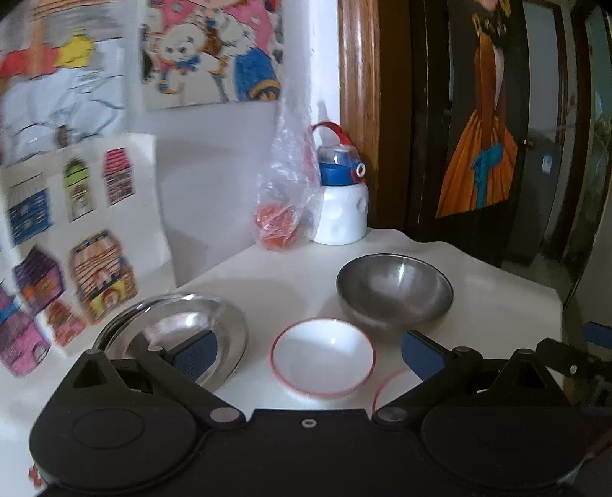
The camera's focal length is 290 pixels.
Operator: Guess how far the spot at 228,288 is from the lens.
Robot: 37.7 centimetres
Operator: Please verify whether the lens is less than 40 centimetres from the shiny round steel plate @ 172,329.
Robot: yes
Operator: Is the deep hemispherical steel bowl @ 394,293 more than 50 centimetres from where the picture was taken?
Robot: no
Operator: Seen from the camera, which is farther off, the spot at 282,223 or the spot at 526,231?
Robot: the spot at 526,231
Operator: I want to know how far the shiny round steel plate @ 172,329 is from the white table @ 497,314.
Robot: 39.5 centimetres
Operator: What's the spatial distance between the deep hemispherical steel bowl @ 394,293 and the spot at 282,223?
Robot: 19.5 centimetres
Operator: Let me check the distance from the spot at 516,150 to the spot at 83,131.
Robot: 138.7 centimetres
